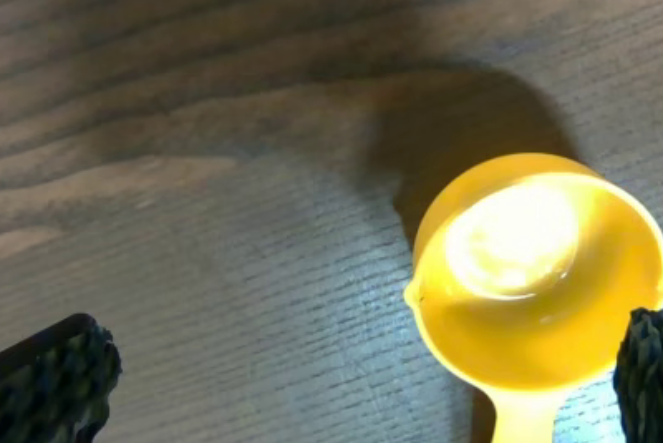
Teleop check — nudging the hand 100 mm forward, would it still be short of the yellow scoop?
no
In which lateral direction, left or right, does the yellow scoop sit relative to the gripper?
right
